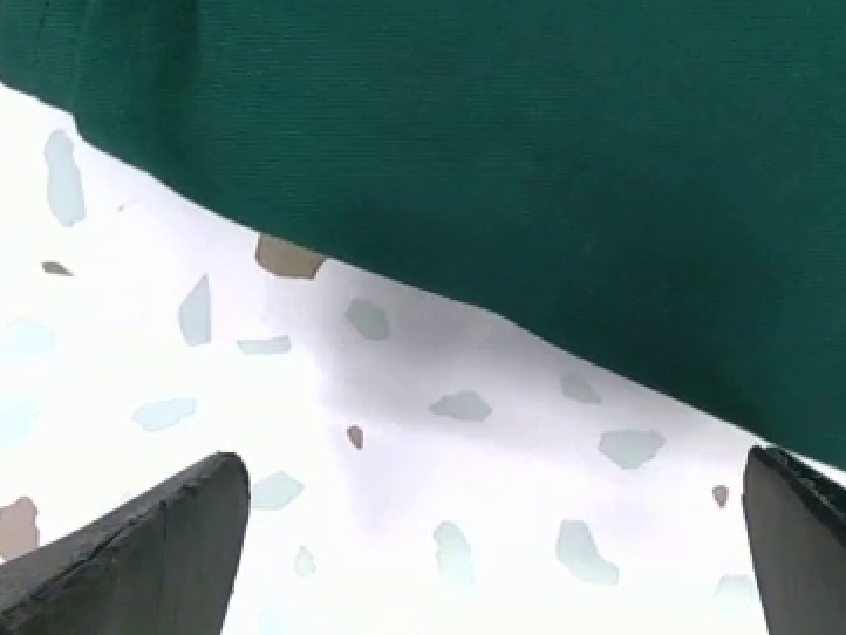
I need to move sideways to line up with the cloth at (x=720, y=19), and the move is 3.5 centimeters to the right.
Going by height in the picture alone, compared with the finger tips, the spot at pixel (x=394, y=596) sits lower.
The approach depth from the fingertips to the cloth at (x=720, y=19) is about 4.6 centimeters.
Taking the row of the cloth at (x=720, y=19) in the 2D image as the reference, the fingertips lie below it.
